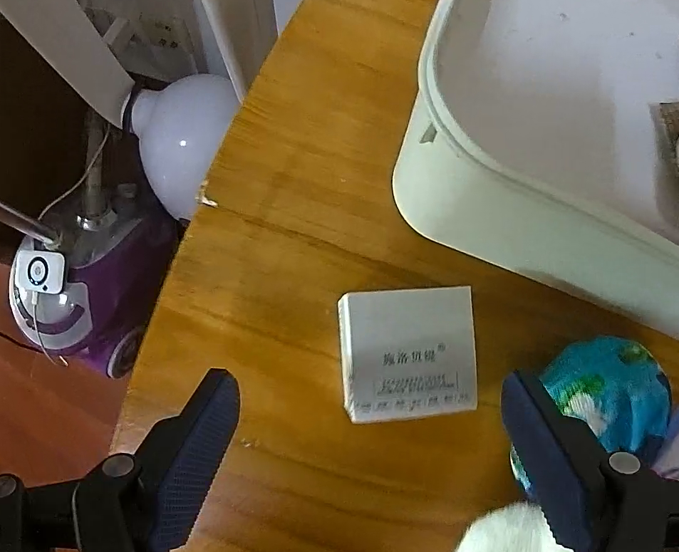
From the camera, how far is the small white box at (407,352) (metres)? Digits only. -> 0.13
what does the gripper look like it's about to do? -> pick up the little white box
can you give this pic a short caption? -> gripper reaching over a small carton
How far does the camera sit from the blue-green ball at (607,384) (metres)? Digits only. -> 0.13
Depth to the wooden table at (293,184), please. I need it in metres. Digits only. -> 0.16
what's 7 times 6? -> 42
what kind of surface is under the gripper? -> a wooden tabletop
